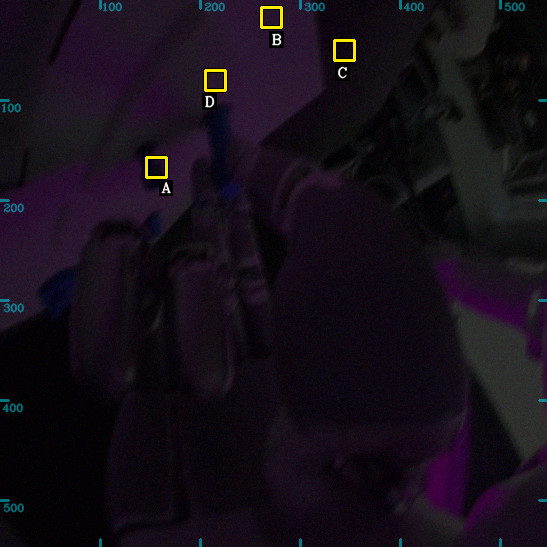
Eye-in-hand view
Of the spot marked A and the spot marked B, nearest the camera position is the spot marked B.
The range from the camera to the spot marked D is 4 inches.
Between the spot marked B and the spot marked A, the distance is 4 inches.
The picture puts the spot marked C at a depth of 5 inches.
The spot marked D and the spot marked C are 5 inches apart.
